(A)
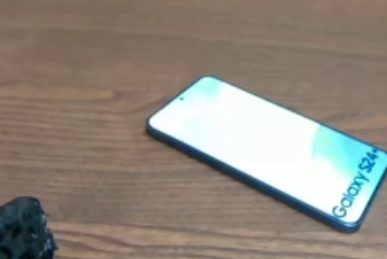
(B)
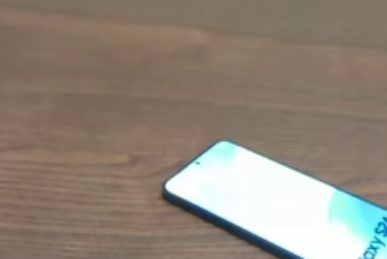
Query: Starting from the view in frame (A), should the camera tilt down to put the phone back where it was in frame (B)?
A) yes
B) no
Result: B) no
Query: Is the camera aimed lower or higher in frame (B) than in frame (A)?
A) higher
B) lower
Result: A) higher
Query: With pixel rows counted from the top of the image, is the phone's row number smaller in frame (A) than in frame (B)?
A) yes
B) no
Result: A) yes
